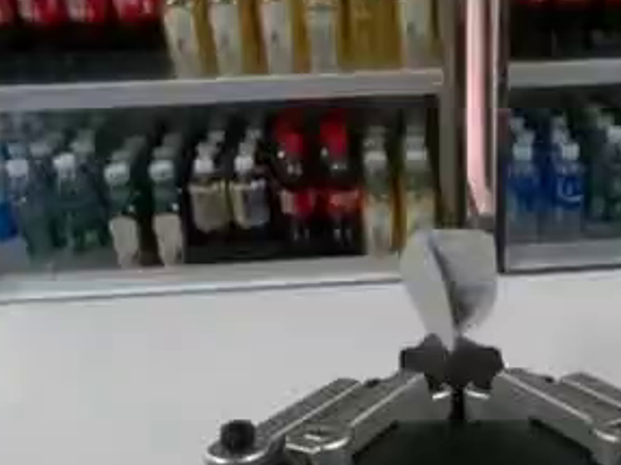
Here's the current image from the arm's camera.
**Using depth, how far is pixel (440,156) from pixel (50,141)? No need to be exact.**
About 685 mm.

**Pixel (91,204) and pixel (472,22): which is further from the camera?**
Pixel (91,204).

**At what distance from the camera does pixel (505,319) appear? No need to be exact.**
About 399 mm.

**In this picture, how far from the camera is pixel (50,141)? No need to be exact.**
About 1343 mm.

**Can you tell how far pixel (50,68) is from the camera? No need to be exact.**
About 1185 mm.

